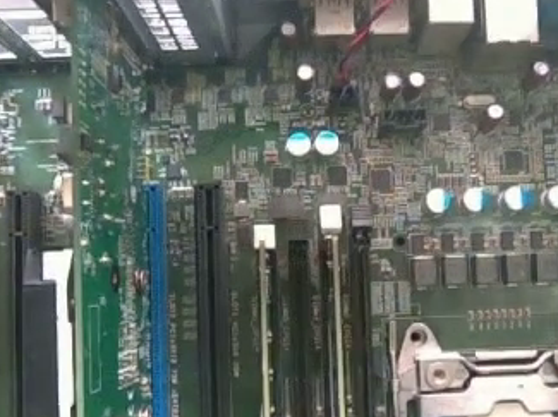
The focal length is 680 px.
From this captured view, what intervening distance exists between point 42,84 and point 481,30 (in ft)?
0.48

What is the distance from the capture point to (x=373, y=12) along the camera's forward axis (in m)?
0.22

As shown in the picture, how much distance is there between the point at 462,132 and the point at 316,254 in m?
0.07

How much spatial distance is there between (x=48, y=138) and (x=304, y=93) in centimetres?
8.8

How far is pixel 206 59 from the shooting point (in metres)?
0.23

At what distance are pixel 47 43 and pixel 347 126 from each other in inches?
3.95

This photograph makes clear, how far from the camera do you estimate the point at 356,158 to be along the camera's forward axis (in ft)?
0.76

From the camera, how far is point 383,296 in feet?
0.74

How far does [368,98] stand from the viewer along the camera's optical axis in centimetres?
23.5

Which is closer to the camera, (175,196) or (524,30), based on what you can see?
(524,30)

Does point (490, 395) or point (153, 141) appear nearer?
point (490, 395)

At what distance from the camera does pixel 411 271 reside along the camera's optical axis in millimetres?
224

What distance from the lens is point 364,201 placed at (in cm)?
23.0

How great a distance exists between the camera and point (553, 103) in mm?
232

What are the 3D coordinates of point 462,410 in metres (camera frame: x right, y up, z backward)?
(0.060, -0.066, -0.213)

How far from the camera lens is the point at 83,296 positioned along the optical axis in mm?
162

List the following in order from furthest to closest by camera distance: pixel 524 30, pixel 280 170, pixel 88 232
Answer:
pixel 280 170 > pixel 524 30 > pixel 88 232

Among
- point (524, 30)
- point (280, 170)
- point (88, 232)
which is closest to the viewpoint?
point (88, 232)

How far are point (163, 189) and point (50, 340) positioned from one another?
0.08 m

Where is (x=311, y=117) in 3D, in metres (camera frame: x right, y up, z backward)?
(0.012, 0.031, -0.235)

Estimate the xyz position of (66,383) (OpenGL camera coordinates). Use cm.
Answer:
(-4.9, -4.0, -15.9)

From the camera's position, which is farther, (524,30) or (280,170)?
(280,170)

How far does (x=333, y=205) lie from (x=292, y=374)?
2.26 inches
